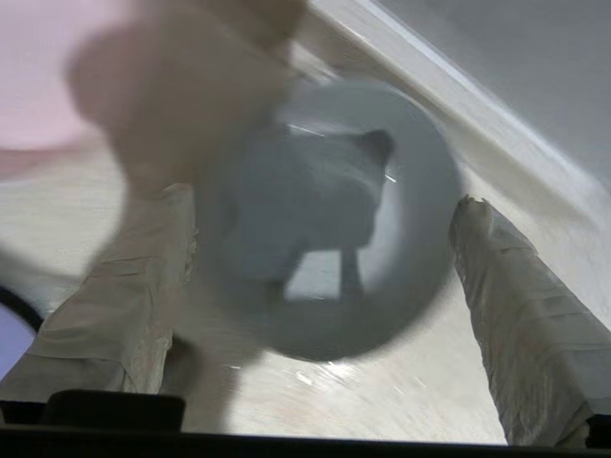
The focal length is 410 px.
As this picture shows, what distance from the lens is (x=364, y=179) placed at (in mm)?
231

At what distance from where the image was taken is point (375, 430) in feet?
0.83

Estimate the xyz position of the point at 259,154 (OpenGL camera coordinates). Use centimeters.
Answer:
(-2.5, 4.0, -22.3)

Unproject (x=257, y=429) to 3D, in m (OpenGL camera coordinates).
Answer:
(-0.029, -0.117, -0.239)

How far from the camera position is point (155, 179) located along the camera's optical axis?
0.705 feet

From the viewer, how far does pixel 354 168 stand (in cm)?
23.0

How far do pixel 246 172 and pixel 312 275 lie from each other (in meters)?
0.07

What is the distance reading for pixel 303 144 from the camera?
225 millimetres

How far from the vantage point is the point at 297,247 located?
0.754 ft

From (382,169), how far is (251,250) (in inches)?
3.36

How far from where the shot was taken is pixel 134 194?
0.21m

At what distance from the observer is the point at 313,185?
0.747 feet

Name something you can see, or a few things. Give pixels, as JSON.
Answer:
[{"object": "blue-green bowl", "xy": [335, 222]}]

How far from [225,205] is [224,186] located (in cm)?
1.1
